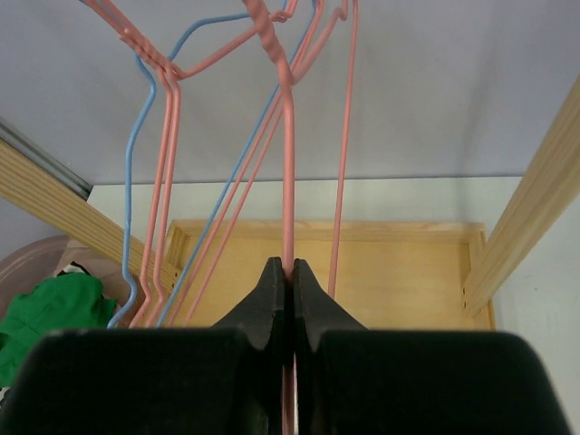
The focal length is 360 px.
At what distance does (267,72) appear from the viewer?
1.672 feet

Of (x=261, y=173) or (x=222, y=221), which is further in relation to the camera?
(x=261, y=173)

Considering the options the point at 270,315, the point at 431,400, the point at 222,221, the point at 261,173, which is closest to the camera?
the point at 431,400

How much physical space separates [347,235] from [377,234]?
0.052 metres

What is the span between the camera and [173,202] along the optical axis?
2.619 feet

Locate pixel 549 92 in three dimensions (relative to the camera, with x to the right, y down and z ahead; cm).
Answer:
(35.0, -17.6, 48.0)

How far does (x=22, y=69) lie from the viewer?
1.854 feet

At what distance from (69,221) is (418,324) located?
51.8cm

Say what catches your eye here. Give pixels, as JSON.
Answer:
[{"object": "hanger", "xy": [288, 163]}]

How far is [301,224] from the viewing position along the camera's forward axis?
25.16 inches

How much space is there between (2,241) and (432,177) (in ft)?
2.863

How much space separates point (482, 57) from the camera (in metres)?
0.446

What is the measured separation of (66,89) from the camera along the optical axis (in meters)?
0.592

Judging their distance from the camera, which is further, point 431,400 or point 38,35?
point 38,35

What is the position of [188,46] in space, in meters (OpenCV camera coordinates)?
(-0.145, -0.242, 0.488)

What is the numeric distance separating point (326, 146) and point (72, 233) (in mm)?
421

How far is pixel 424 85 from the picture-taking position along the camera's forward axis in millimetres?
497

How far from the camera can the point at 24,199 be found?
0.388 m
